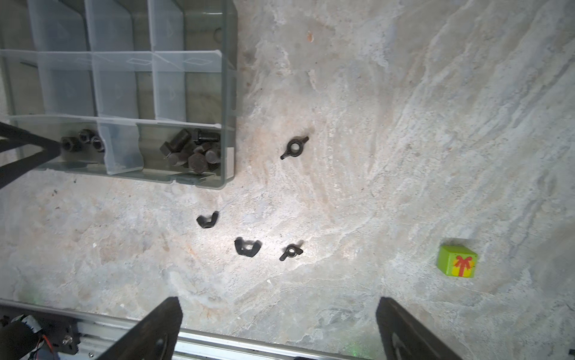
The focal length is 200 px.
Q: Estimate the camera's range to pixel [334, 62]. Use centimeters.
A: 24.4 cm.
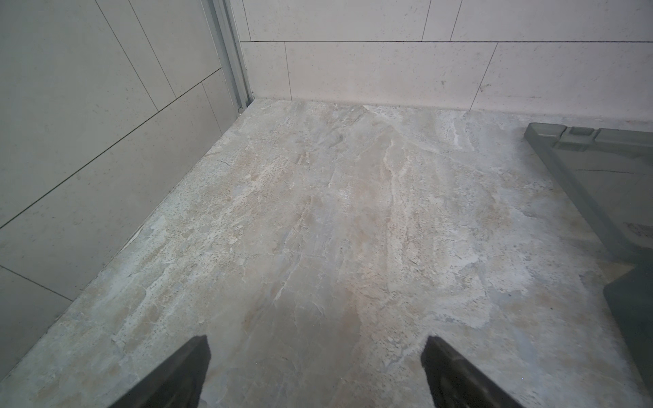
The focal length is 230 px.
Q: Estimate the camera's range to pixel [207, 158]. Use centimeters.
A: 31.0 cm.
